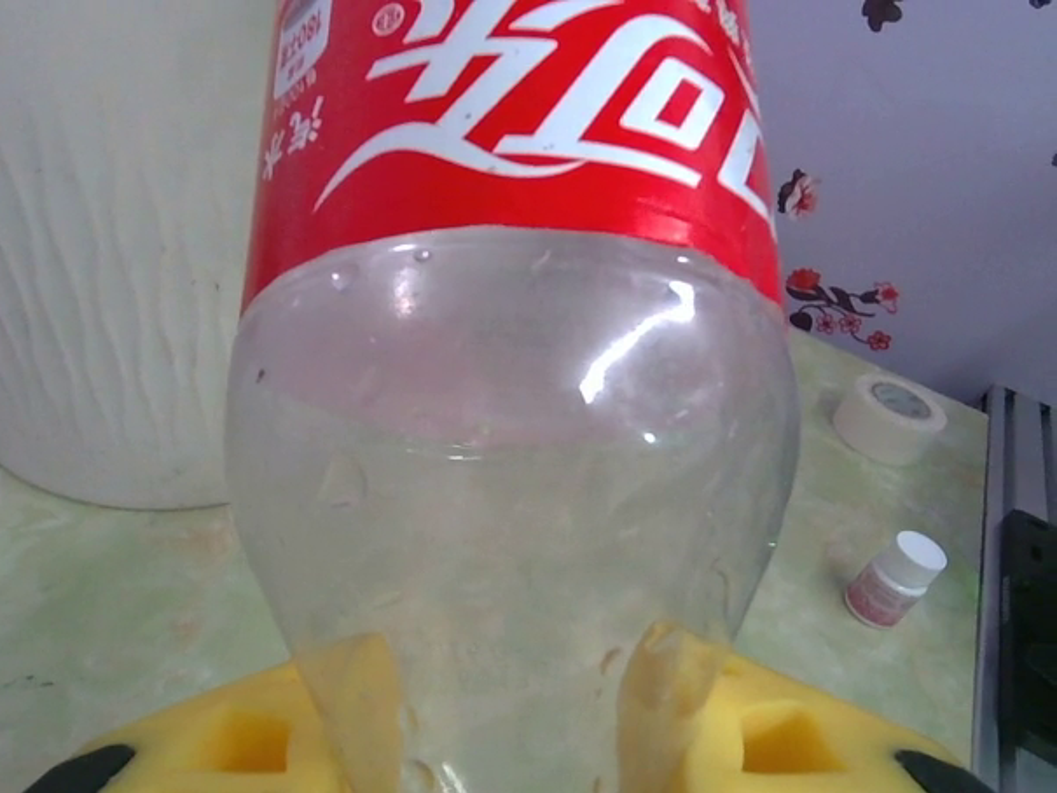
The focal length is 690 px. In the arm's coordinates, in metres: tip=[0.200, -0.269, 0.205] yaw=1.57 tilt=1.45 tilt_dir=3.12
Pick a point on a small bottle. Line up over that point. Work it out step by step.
Small bottle: at (893, 582)
Going straight down, the gripper lands at: (505, 633)
Error right in the picture ~ 0.231 m
Error up in the picture ~ 0.180 m
Picture right, in the arm's axes = (cos(yaw), sin(yaw)) = (cos(1.57), sin(1.57)) = (0.001, 1.000)
Picture up, in the arm's axes = (-sin(yaw), cos(yaw)) = (-1.000, 0.001)
Move = error right * picture right + error up * picture up = 0.231 * (0.001, 1.000) + 0.180 * (-1.000, 0.001) = (-0.180, 0.231) m
Goal = tip + move = (0.200, -0.269) + (-0.180, 0.231) = (0.020, -0.038) m
Distance to move = sqrt((-0.180)**2 + 0.231**2) = 0.293 m
Already lined up (within 0.02 m)? 0.293 >= 0.02, so no
